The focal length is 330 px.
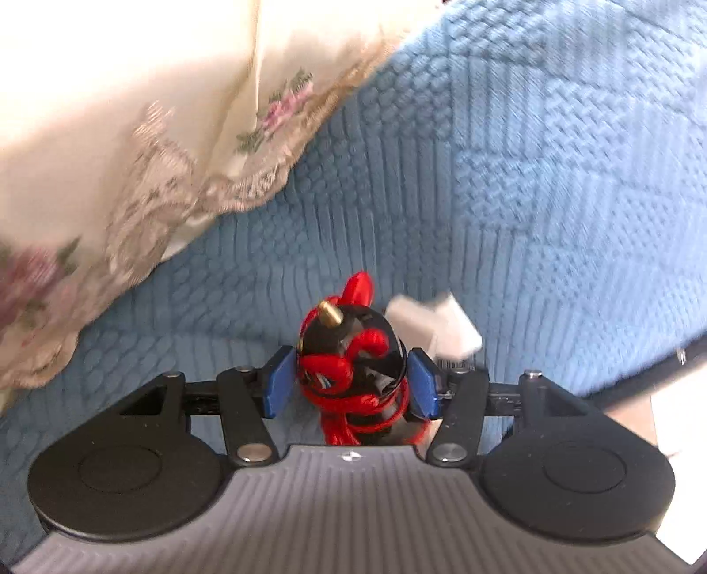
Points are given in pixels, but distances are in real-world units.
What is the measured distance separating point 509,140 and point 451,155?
4.1cm

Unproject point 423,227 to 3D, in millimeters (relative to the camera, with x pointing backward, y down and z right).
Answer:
(-243, -38, 52)

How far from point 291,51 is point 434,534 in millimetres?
184

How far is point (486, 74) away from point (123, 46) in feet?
0.612

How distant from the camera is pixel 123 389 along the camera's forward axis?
0.458ft

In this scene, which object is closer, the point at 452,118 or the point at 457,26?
the point at 457,26

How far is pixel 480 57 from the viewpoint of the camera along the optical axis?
155 millimetres

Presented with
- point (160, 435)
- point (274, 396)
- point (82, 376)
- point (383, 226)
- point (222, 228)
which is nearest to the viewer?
point (160, 435)

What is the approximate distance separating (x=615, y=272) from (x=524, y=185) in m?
0.107

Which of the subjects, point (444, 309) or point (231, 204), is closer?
point (231, 204)

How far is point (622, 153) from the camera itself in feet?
0.502

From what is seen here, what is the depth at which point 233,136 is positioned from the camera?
0.146 metres

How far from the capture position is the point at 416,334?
0.245 meters

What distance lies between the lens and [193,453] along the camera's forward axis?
5.6cm

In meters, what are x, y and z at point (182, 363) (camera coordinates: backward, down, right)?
(-0.170, 0.049, -0.099)

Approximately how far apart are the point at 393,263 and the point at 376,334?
5.19 inches

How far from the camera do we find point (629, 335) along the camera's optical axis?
21.8cm

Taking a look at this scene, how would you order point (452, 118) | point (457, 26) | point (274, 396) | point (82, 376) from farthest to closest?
point (452, 118)
point (457, 26)
point (82, 376)
point (274, 396)

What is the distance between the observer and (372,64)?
18.0cm

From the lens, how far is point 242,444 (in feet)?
0.206

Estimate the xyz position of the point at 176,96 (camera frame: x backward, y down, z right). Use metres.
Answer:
(-0.095, -0.066, -0.065)

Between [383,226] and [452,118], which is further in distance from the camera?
[383,226]

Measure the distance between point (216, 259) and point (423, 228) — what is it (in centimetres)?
15.0
